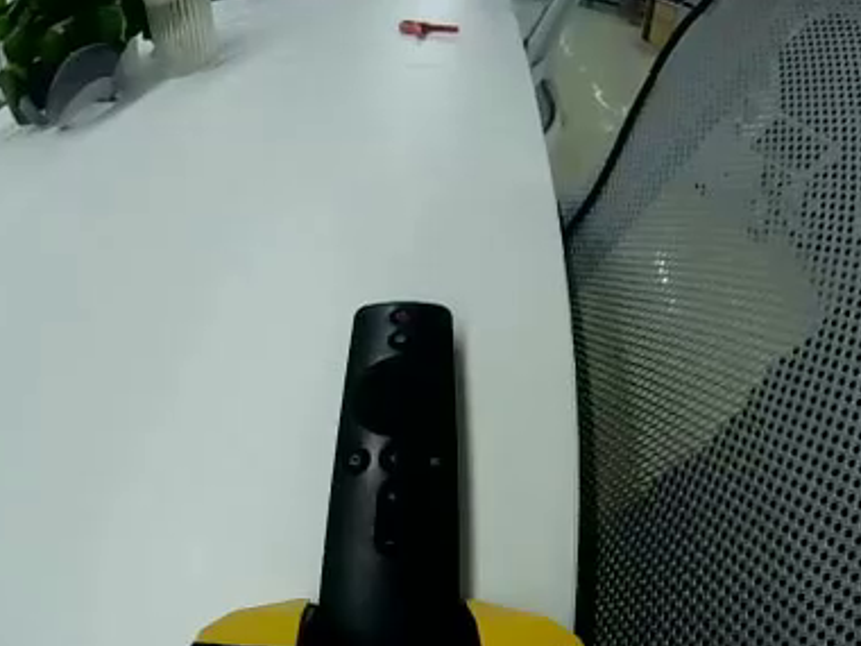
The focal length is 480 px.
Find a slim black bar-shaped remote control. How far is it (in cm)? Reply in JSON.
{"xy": [390, 626], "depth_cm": 9.9}
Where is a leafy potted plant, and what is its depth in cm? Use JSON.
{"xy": [57, 37], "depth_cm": 36.1}
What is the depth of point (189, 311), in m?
0.20
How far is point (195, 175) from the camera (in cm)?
28.4
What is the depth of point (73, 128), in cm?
39.8
